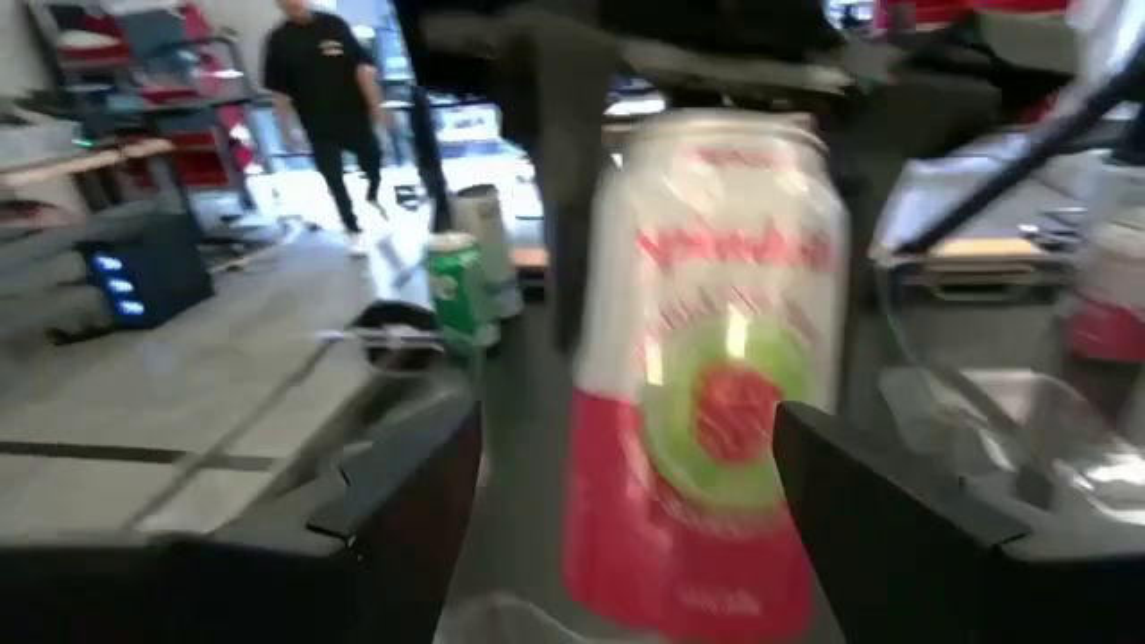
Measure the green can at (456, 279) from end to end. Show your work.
True size ≈ 12.2 cm
Opposite edges: (445, 234), (473, 346)
Size in pixels = √((473 - 445)² + (346 - 234)²) = 115 px
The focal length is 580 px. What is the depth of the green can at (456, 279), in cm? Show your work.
Depth = focal length × true size / size in pixels = 580 × 12.2 / 115 = 61.5 cm
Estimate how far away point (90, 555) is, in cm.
3.5
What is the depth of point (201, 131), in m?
3.511
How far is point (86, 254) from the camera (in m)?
2.726
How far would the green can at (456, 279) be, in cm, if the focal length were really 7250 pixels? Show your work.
Depth = focal length × true size / size in pixels = 7250 × 12.2 / 115 = 769.1 cm
